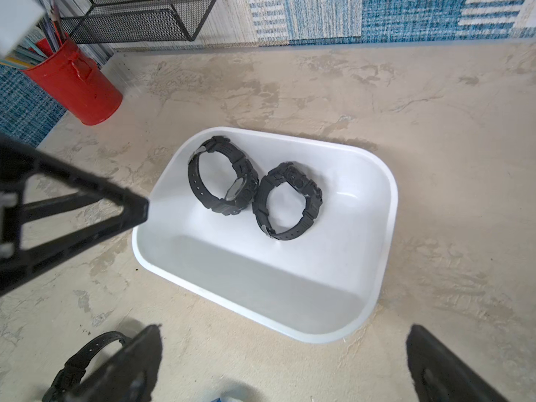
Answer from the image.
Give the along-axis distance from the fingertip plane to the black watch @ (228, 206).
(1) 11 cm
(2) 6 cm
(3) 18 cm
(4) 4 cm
3
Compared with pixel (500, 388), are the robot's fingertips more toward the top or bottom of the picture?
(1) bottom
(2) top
2
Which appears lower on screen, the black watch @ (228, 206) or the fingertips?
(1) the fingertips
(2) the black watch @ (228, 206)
1
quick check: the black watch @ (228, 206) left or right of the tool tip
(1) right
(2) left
2
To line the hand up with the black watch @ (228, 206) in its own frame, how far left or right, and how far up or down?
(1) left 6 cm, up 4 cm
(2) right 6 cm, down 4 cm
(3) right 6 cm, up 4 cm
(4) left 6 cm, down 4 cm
4
